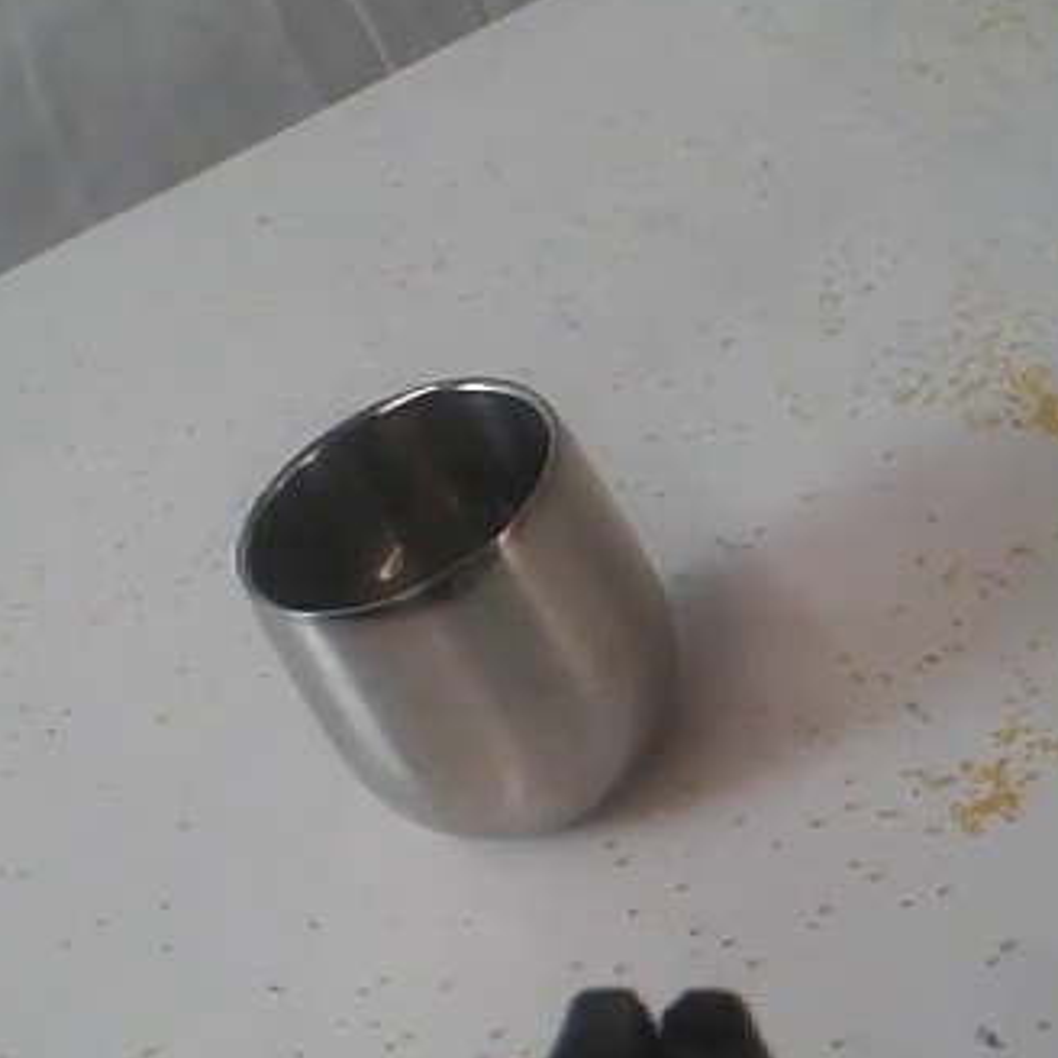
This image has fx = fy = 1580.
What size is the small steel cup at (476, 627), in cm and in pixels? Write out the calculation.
Actual size ~ 9.2 cm
Edges: (346, 420), (589, 808)
Size in pixels = sqrt((589 - 346)**2 + (808 - 420)**2) = 458 px
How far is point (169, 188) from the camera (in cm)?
74.9
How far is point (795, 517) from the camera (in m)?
0.374
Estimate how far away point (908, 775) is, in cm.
30.7
